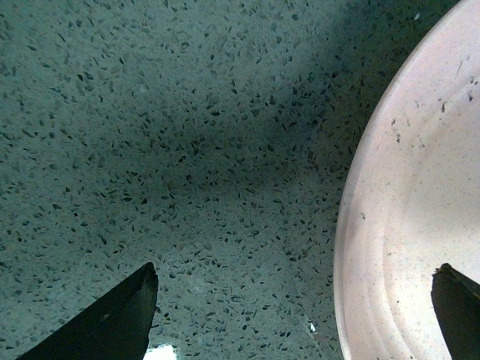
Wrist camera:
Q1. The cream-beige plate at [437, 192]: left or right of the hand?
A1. Right

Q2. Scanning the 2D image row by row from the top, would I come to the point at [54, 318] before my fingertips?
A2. No

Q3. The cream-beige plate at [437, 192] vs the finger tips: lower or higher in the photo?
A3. Higher

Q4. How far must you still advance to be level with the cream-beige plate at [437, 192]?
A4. 4.4 centimeters

